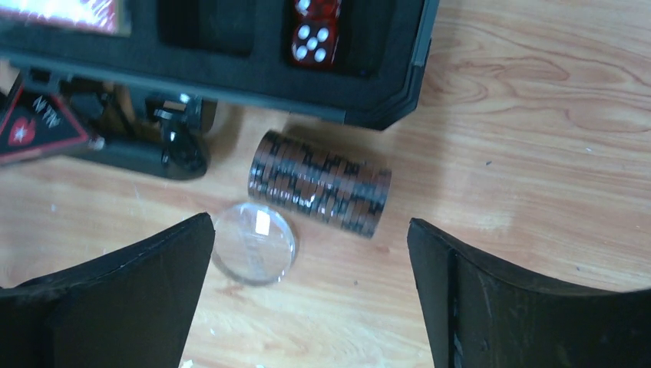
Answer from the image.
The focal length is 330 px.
How wide does the brown chip roll measure?
Options: 15 cm | 4 cm | 7 cm | 2 cm
4 cm
If I'm looking through this camera, how far away is the brown chip roll?
Options: 17 cm | 36 cm | 12 cm | 25 cm
17 cm
Check the length of the brown chip roll.
Options: 13 cm | 7 cm | 4 cm
7 cm
